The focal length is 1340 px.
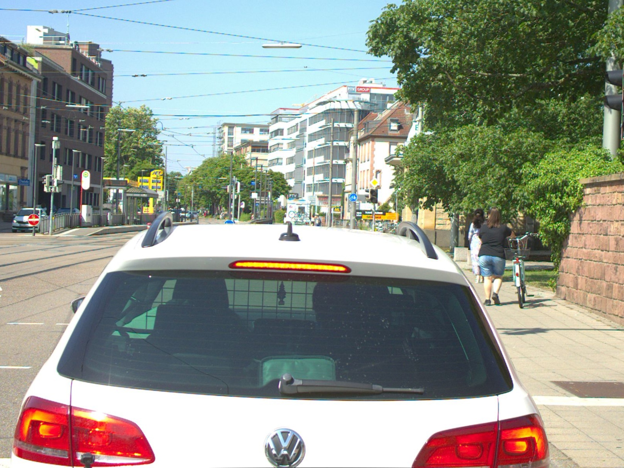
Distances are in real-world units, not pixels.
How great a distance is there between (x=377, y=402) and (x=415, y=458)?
0.68 ft

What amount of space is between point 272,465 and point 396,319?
596 millimetres

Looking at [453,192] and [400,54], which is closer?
[400,54]

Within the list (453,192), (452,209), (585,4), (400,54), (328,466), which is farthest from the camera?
(452,209)

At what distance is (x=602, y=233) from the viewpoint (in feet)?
67.3

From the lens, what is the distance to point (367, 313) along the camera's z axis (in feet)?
12.2

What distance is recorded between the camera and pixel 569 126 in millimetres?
40665

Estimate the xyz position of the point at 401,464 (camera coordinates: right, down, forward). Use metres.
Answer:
(0.24, 0.62, 3.62)

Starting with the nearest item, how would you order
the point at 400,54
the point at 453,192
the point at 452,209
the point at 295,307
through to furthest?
1. the point at 295,307
2. the point at 400,54
3. the point at 453,192
4. the point at 452,209

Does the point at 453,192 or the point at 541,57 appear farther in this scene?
the point at 453,192

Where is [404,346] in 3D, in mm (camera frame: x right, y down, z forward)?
(262, 317, 3789)

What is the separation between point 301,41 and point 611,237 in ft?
127

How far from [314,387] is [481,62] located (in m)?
22.2

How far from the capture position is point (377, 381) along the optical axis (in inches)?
146

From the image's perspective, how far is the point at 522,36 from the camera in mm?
26810

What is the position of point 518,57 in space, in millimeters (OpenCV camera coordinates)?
(4011, -3411, 25953)

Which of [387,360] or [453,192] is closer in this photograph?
[387,360]

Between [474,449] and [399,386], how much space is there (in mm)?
268

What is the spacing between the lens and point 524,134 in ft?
125

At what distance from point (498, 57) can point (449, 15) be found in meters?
1.28

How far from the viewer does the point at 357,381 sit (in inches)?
146

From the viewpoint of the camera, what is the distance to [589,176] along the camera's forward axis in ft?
70.1

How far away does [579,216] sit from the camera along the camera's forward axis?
22170 millimetres
